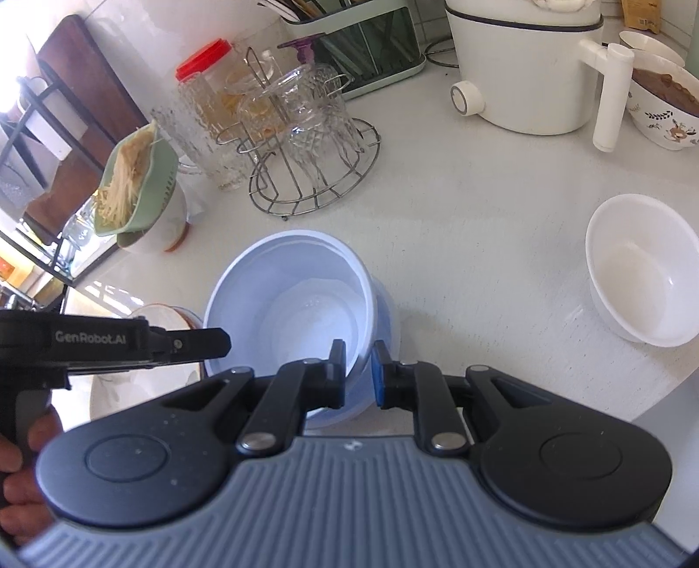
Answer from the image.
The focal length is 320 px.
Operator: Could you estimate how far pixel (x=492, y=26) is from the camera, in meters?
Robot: Around 0.201m.
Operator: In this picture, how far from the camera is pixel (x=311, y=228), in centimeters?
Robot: Approximately 32.0cm.
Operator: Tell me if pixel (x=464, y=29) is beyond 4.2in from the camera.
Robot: yep
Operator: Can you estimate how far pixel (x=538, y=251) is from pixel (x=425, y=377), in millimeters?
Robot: That's roughly 197mm.
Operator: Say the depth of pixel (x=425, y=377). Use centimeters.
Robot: About 8.7cm.
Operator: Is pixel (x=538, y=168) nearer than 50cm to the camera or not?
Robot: yep
